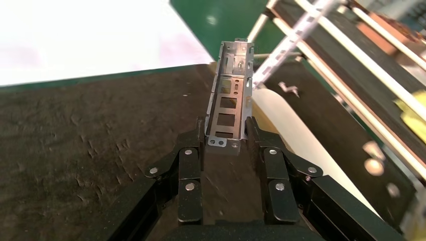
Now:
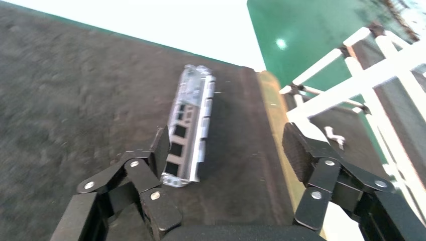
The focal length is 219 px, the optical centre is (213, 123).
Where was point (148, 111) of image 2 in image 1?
[141, 132]
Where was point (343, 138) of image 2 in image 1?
[296, 88]
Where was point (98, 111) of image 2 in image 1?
[103, 149]
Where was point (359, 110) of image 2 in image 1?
[300, 58]
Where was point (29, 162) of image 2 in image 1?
[76, 207]
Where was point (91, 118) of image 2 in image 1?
[101, 156]
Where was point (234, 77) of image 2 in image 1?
[192, 77]
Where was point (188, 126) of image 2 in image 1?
moved
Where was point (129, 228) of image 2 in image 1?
[170, 221]
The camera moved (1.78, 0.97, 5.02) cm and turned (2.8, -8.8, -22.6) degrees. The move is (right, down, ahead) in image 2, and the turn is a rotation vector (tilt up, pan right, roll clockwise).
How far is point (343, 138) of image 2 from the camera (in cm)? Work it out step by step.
Same point in image 1: (296, 88)
Lens distortion: small
Corrected for the turn = (296, 88) rotated by (-2.8, 8.8, 22.6) degrees = (342, 140)
Disparity in y = 140 - 138 = 2 px, too small to triangulate
Depth ≈ 132.0 cm
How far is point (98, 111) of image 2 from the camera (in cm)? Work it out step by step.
Same point in image 1: (103, 149)
Lens distortion: small
Corrected for the turn = (103, 149) rotated by (-2.8, 8.8, 22.6) degrees = (138, 122)
Disparity in x = 138 - 98 = 40 px
Pixels from centre = 138 - 213 = -75 px
Depth = (focal length * move right - pixels from centre * move ahead) / disparity = (219 * 1.78 - (-75) * 5.02) / 40 = (389.82 - (-376.5)) / 40 = 766.32 / 40 = 19.2 cm
